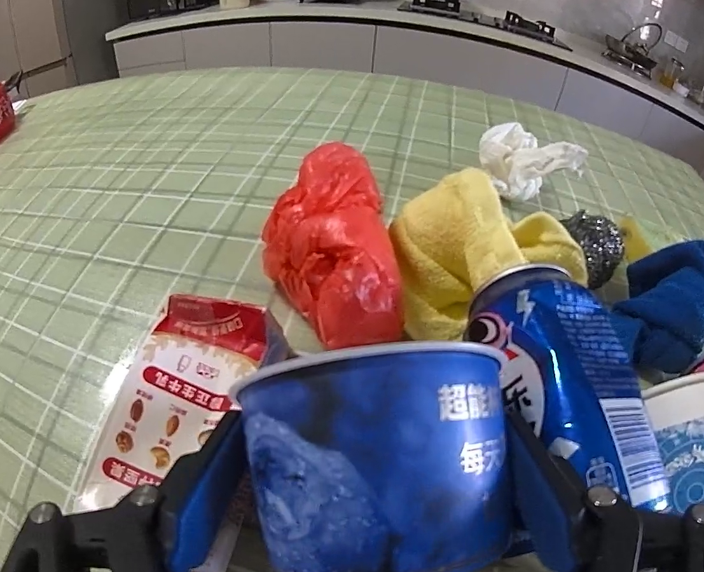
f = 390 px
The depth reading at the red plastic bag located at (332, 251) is 14.8 cm.
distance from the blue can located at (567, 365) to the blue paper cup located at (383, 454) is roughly 7.1 cm
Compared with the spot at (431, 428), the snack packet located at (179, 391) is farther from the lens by 4.8 cm.
